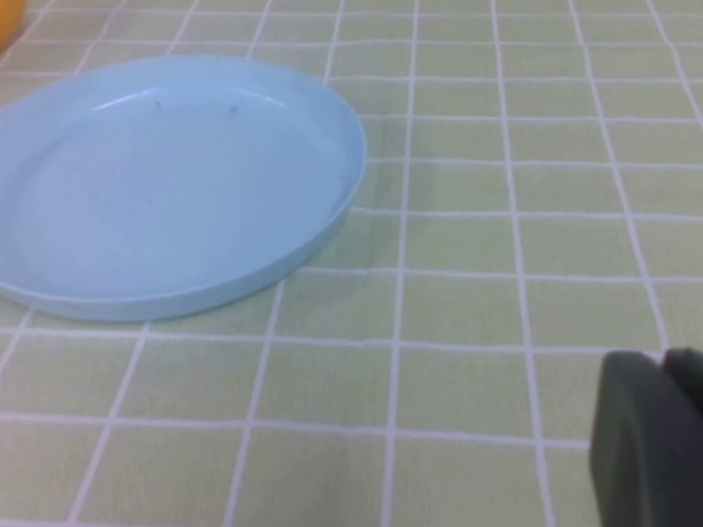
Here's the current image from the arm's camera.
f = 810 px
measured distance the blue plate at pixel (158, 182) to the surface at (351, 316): 13.5 centimetres.
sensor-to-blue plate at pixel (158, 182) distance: 40.1 centimetres.
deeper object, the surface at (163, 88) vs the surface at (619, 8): The surface at (619, 8).
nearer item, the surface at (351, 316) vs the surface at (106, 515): The surface at (106, 515).
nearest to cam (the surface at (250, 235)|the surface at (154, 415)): The surface at (154, 415).
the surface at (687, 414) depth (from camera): 9.4 centimetres.
